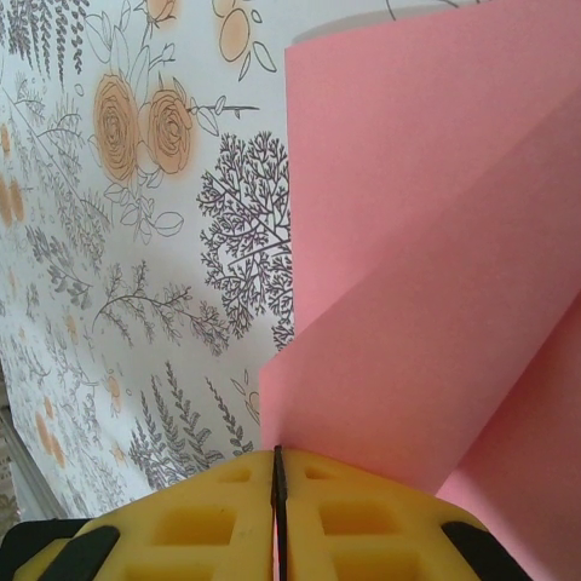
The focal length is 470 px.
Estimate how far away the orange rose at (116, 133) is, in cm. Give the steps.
True size ≈ 3.9 cm
Endpoints: (113, 75), (120, 182)
Size in the image = √((120 - 113)² + (182 - 75)²) = 107 px
Distance from the camera = focal length × true size / size in the image = 470 × 3.9 / 107 = 17.1 cm
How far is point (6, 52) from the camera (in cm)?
26.7
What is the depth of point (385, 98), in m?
0.086
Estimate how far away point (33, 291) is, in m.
0.334
